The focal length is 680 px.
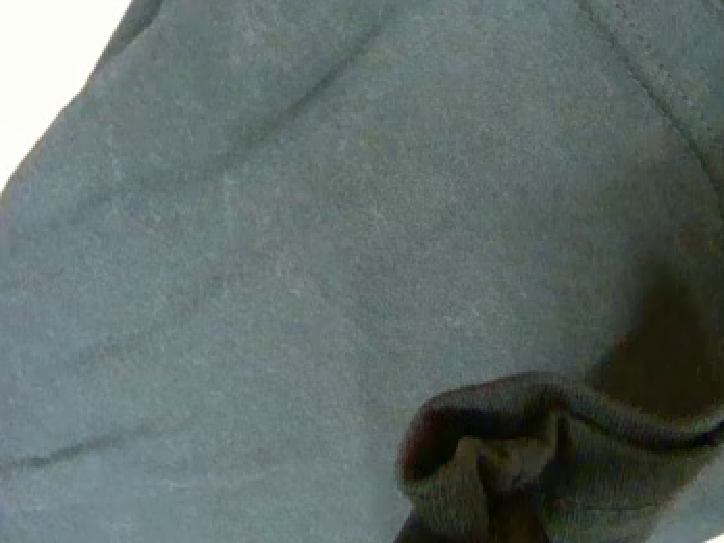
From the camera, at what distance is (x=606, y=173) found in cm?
14.6

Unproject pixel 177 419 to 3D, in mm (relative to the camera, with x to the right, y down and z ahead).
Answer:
(-57, 47, 225)

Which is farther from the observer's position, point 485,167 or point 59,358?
point 59,358

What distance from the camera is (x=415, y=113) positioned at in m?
0.161

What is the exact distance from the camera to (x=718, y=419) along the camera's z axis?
13.2 cm

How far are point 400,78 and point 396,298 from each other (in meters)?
0.056

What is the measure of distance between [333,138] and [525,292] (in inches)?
2.41

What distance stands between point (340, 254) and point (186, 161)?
4.7cm

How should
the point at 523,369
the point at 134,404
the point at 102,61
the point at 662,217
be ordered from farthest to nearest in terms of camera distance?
the point at 134,404 → the point at 102,61 → the point at 523,369 → the point at 662,217

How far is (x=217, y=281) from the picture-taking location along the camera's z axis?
0.660 feet

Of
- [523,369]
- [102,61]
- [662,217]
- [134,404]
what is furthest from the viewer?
[134,404]

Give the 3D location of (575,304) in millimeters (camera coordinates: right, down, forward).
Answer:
(52, 8, 159)

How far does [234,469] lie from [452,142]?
0.129 m

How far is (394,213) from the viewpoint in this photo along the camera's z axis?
0.172m

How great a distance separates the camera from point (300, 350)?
0.650ft

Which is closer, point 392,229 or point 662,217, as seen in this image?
point 662,217

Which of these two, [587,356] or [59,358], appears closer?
[587,356]

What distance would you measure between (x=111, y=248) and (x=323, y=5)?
9.8 cm

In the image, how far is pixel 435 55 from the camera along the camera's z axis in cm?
15.4

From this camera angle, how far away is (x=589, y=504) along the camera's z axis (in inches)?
4.72

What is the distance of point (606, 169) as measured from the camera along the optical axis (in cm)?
14.6

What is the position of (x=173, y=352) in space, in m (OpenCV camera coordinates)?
(-0.056, 0.025, 0.217)
